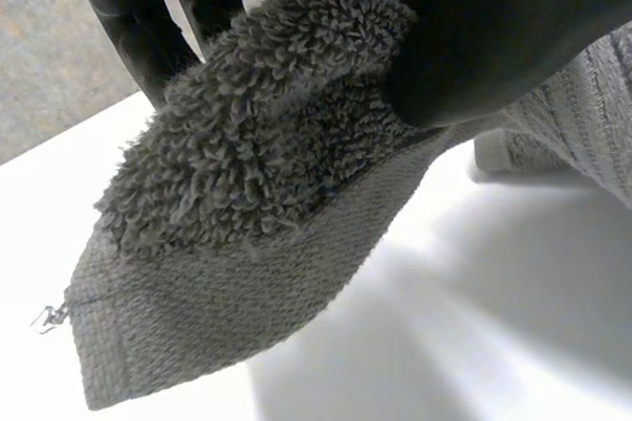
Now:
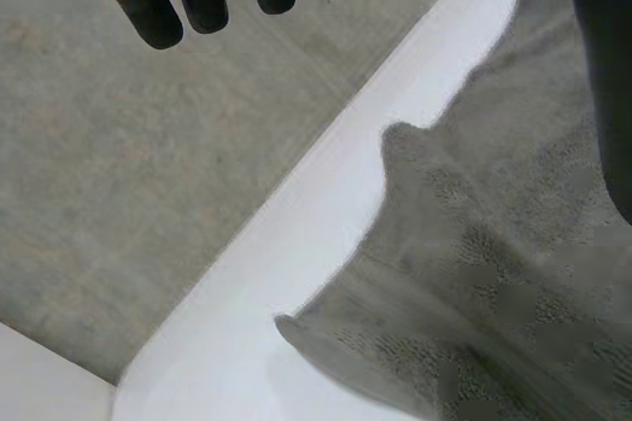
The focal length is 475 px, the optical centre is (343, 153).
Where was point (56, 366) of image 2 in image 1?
out of view
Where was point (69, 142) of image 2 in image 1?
out of view
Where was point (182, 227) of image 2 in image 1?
[42, 79]
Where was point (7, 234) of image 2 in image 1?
out of view
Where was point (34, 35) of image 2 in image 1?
out of view
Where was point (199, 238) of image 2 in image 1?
[59, 98]
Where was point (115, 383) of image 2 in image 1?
out of view
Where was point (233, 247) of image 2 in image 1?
[94, 121]
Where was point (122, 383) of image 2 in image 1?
out of view
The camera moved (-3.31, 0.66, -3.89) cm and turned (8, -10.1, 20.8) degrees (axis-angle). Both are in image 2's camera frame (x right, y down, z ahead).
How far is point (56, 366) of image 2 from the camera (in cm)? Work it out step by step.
In image 1: out of view, so can't triangulate
Estimated depth ≈ 64.1 cm
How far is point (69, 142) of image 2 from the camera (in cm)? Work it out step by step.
In image 1: out of view, so can't triangulate
Estimated depth ≈ 65.5 cm
